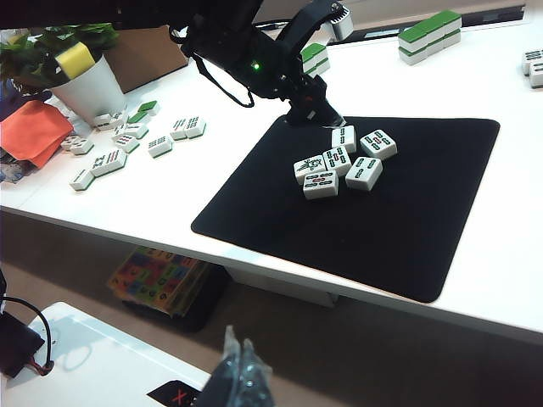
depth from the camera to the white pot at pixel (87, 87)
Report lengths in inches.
36.7
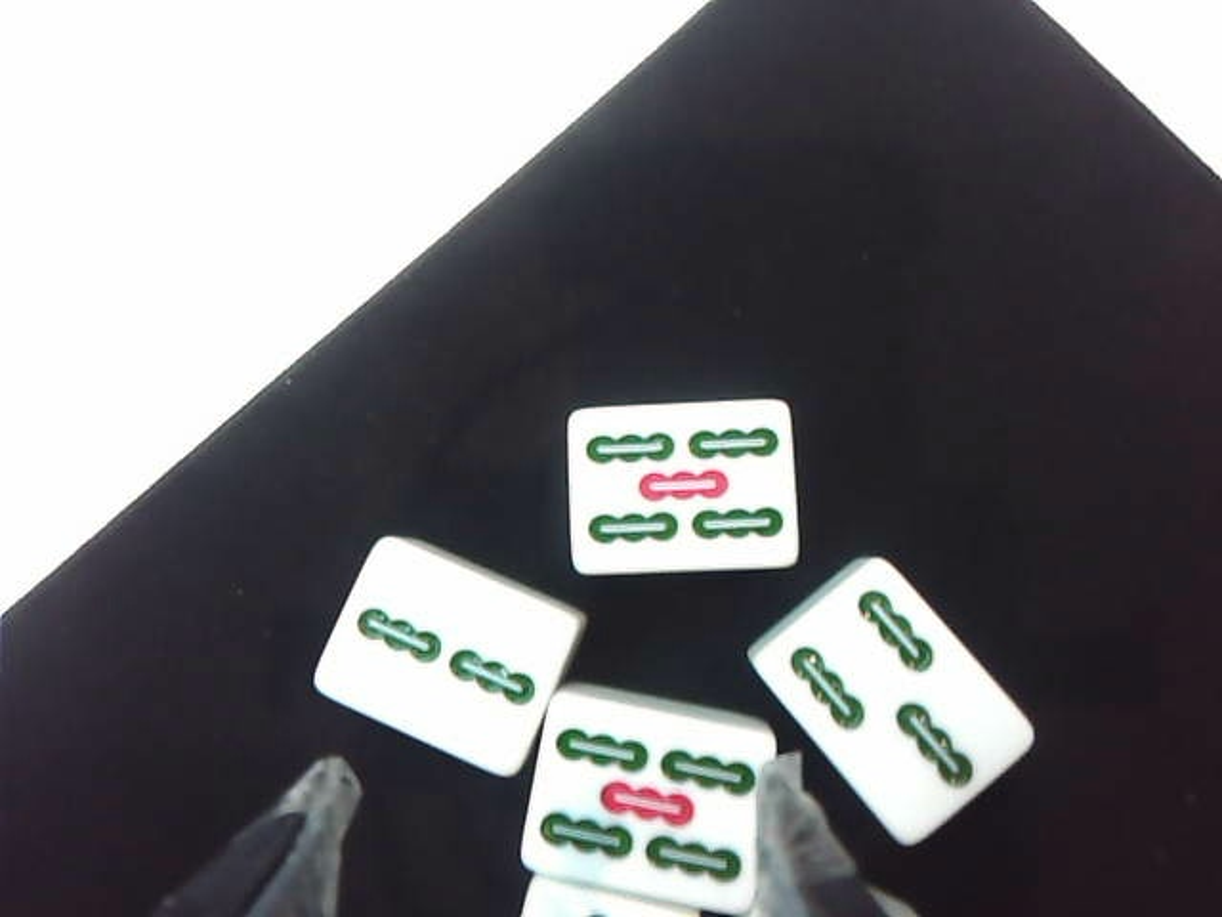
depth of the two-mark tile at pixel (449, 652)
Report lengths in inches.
6.6
